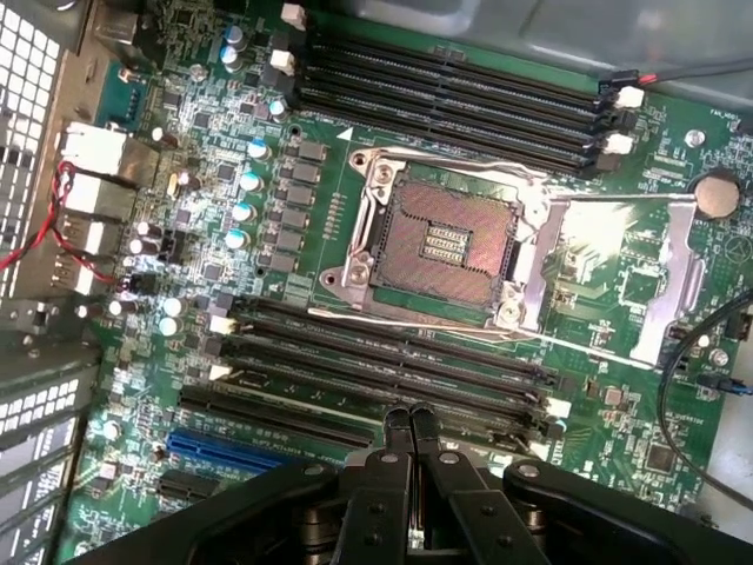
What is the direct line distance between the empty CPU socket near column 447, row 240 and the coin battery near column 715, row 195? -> 0.121 metres
